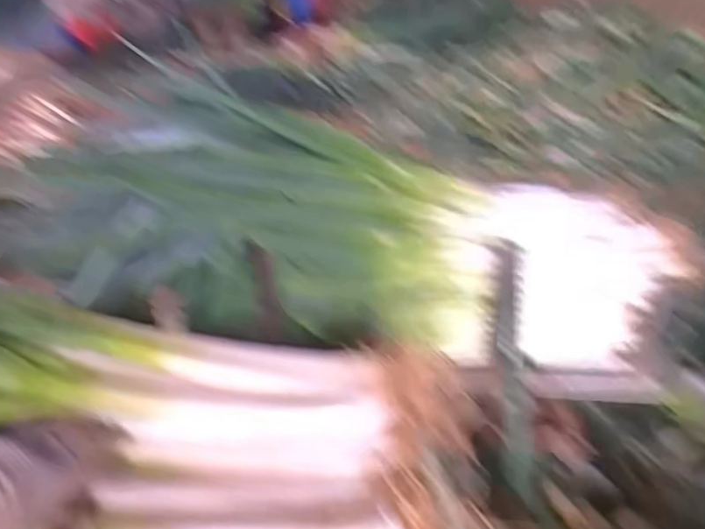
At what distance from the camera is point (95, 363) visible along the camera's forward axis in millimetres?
563

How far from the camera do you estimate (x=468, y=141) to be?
1.764 meters

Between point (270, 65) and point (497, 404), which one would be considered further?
point (270, 65)

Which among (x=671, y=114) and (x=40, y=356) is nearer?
(x=40, y=356)

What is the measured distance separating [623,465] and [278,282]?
0.564m

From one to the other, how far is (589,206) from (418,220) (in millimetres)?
278

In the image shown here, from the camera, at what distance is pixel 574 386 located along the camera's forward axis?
786mm

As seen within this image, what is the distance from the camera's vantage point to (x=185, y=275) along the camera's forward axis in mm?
691

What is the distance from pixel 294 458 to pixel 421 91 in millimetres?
1692

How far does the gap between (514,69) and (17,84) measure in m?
1.410

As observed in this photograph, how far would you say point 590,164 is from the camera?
5.442ft

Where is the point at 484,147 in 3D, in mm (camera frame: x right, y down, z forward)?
(415, -368, 1746)

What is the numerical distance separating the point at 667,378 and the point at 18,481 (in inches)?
35.64

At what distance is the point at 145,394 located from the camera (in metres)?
0.545

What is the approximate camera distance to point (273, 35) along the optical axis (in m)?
2.276

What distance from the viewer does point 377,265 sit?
739 mm

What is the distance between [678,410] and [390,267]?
525 millimetres

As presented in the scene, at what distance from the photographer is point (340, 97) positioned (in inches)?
84.60

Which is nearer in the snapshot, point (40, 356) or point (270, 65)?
point (40, 356)

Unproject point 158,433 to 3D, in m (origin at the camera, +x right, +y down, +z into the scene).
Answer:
(-0.184, 0.160, 0.530)

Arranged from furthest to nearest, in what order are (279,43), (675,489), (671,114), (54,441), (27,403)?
1. (279,43)
2. (671,114)
3. (675,489)
4. (27,403)
5. (54,441)

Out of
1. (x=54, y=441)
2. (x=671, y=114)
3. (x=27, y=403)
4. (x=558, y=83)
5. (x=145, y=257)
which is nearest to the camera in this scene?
(x=54, y=441)

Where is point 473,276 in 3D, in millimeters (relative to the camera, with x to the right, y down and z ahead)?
(159, 15, 738)
